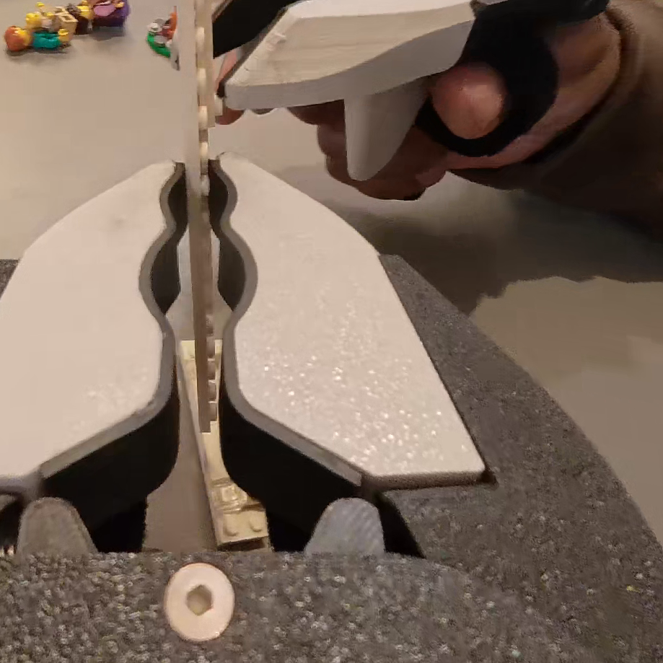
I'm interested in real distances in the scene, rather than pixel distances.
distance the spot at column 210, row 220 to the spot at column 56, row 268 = 4.5 cm
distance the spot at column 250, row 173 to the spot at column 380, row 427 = 6.0 cm
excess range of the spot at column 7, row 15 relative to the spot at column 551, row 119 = 4.5 cm
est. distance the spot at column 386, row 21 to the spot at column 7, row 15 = 26.2 cm
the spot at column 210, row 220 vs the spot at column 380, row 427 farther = the spot at column 210, row 220
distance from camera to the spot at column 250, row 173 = 11.2 cm
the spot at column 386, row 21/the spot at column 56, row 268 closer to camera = the spot at column 56, row 268
